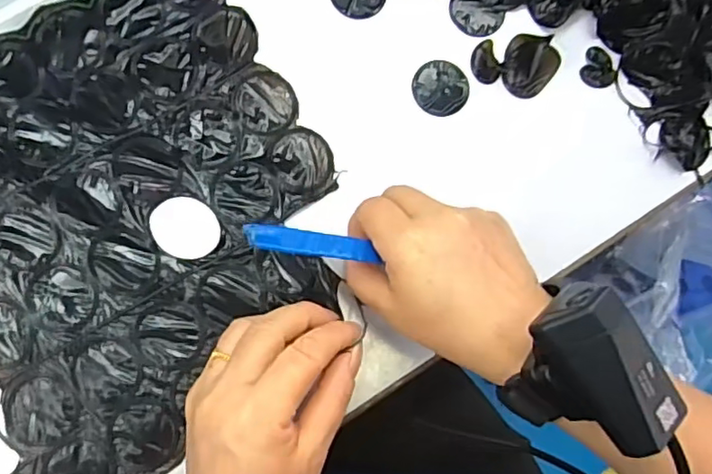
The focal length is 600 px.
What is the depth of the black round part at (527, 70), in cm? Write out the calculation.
Edge pixels: (529, 34), (529, 98)
True size ≈ 4.1 cm
Size in the image = 98 - 34 = 64 px
Distance = focal length * true size / size in the image = 600 * 4.1 / 64 = 38.4 cm
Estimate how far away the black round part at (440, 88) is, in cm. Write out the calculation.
Edge pixels: (411, 88), (469, 88)
True size ≈ 3.7 cm
Size in the image = 469 - 411 = 58 px
Distance = focal length * true size / size in the image = 600 * 3.7 / 58 = 38.3 cm
